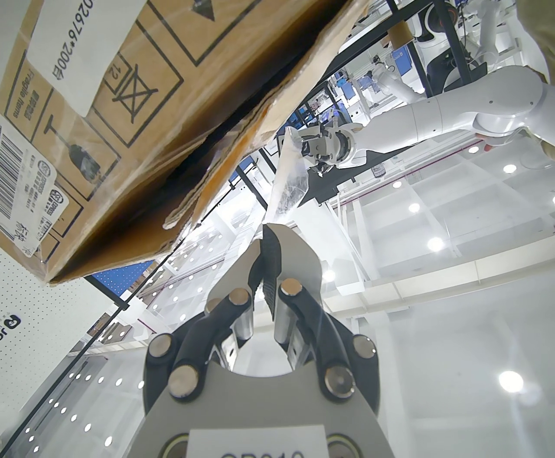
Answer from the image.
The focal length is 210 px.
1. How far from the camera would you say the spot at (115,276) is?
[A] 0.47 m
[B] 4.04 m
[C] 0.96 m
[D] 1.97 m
[D] 1.97 m
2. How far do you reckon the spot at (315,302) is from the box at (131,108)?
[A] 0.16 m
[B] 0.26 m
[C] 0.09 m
[C] 0.09 m
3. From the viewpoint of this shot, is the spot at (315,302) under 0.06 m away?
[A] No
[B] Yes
[A] No
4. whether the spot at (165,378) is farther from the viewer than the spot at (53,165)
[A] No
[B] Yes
[A] No
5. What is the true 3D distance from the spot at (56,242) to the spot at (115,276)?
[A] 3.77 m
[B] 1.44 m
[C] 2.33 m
[C] 2.33 m
